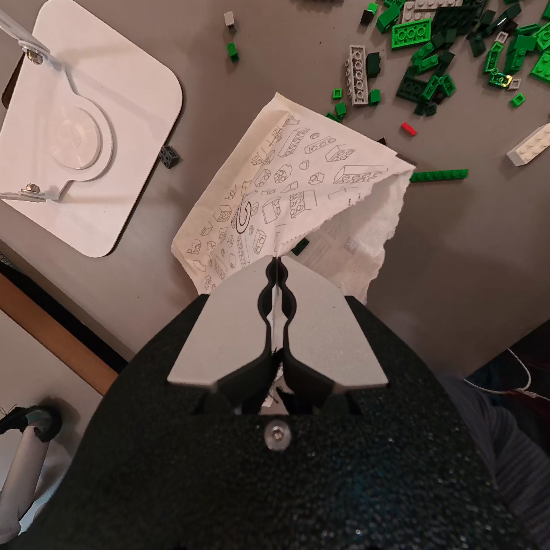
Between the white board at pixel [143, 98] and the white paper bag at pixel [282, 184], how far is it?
0.199 m

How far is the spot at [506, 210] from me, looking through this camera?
0.230 m

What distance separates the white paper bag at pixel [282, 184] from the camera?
0.168 m

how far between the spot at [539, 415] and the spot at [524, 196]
0.213 m

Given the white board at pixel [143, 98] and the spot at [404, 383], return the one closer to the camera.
the spot at [404, 383]

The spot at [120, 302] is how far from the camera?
0.293 m

